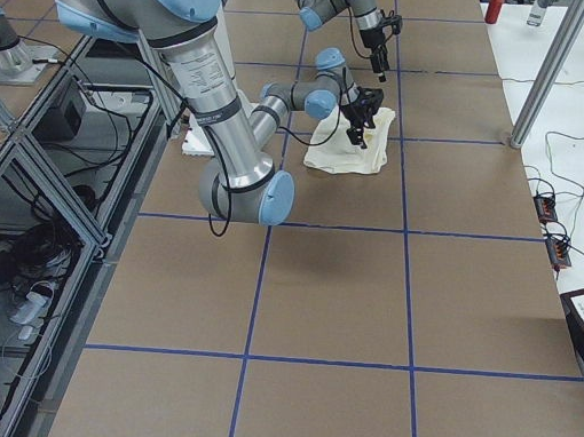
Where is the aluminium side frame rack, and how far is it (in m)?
(46, 197), 1.777 m
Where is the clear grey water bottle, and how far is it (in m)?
(544, 0), 1.995 m
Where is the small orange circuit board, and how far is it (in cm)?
(545, 206), 137.9 cm
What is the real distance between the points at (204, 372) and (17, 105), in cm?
134.4
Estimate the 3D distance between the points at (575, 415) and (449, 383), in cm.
27.9
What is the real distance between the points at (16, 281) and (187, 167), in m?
1.20
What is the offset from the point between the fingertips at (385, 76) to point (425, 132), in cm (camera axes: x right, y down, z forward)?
15.0, 17.7, 5.7
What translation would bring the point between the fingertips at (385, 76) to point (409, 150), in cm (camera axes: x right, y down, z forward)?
8.2, 25.4, -0.1
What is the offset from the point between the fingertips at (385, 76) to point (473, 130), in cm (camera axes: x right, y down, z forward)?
32.0, 17.3, 5.8
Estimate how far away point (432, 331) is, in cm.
106.1
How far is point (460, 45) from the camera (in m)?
1.81
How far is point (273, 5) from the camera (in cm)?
199.4
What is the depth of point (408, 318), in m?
1.08
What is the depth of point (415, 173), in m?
1.37
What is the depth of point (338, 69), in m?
1.14
